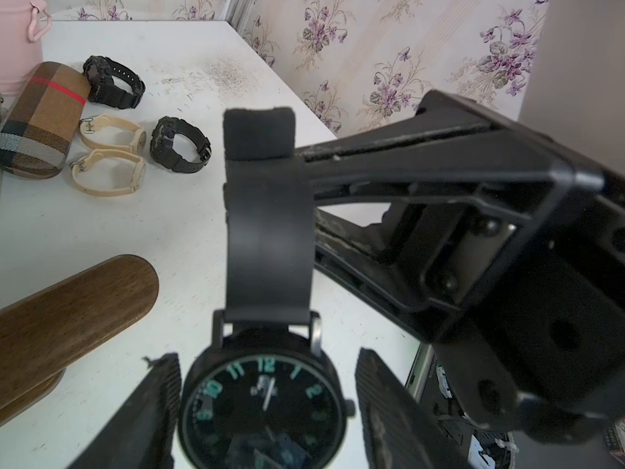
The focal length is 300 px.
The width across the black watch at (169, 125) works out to 84 millimetres.
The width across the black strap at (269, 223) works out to 20 millimetres.
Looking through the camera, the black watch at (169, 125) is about 386 millimetres away.
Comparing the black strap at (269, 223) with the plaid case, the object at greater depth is the plaid case.
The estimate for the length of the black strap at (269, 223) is 50 millimetres.
